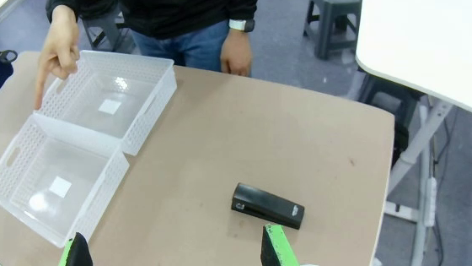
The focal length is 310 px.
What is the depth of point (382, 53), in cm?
61.8
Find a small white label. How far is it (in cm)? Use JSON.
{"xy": [60, 187], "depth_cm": 59.9}
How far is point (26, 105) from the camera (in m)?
0.772
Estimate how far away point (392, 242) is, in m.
1.211
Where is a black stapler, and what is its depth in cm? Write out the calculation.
Position in the image: (251, 200)
Edges: (233, 195), (302, 217)
Size in pixels = √((302 − 233)² + (217 − 195)²) = 72 px
Physical size ≈ 11.2 cm
Depth = focal length × physical size ÷ size in pixels = 310 × 11.2 ÷ 72 = 48.2 cm
